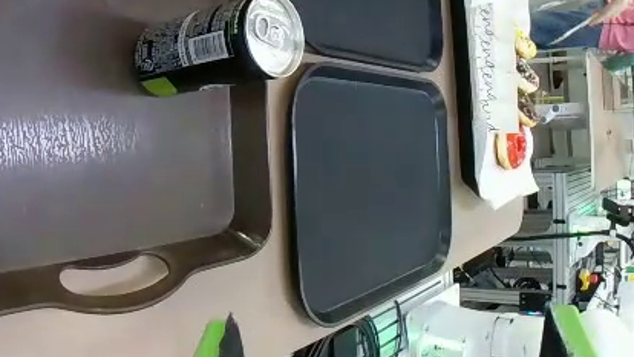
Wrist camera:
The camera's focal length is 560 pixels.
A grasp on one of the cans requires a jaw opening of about 4.7cm.
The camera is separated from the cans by 30.6cm.
